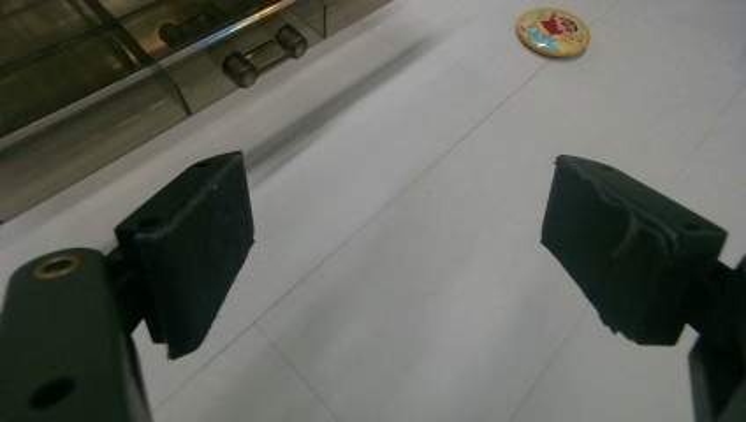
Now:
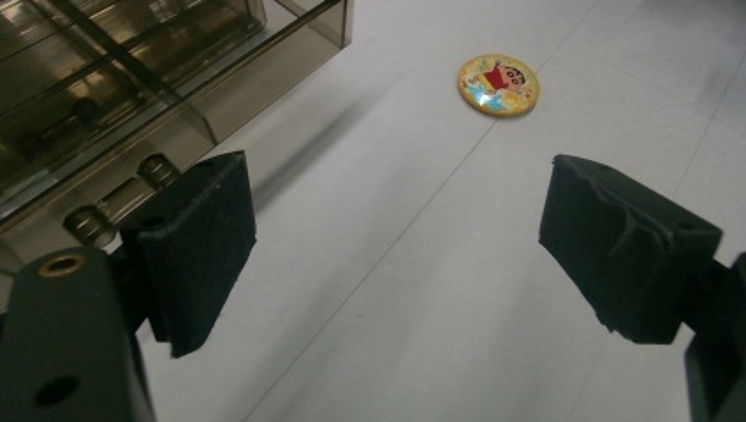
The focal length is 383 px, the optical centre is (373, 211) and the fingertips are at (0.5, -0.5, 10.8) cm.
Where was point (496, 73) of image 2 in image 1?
[552, 22]
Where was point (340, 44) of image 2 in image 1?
out of view
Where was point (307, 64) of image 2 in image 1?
out of view
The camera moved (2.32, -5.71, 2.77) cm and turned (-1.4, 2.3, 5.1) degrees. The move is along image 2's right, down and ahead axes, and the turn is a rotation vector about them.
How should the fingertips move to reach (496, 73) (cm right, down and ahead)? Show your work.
In image 1: (552, 22)
Lens distortion: small
With the camera's turn undone = (552, 22) rotated by (1.4, -2.3, -5.1) degrees = (518, -1)
Parallax in y = -1 - 73 = -74 px
Pixels from centre = -1 - 211 = -212 px
Depth = (focal length * move down - pixels from centre * move ahead) / parallax = (383 * (-5.71) - (-212) * 2.77) / (-74) = (-2186.93 - (-587.24)) / (-74) = -1599.69 / (-74) = 21.6 cm
Right of the camera = (x - centre x) * depth / focal length = (496 - 373) * 21.6 / 383 = 6.9 cm
Down from the camera = (y - centre y) * depth / focal length = (73 - 211) * 21.6 / 383 = -7.8 cm
Offset = (right, down, depth) - fingertips = (6.9, -7.8, 21.6) - (0.5, -0.5, 10.8) = (6.4, -7.3, 10.8) cm
Between the fingers? no
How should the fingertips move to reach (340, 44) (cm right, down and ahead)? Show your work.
In image 1: out of view, so can't triangulate
Estimated depth ≈ 17.0 cm
Right of the camera = (x - centre x) * depth / focal length = (340 - 373) * 17.0 / 383 = -1.5 cm
Down from the camera = (y - centre y) * depth / focal length = (44 - 211) * 17.0 / 383 = -7.4 cm
Offset = (right, down, depth) - fingertips = (-1.5, -7.4, 17.0) - (0.5, -0.5, 10.8) = (-2.0, -6.9, 6.2) cm
Between the fingers? no
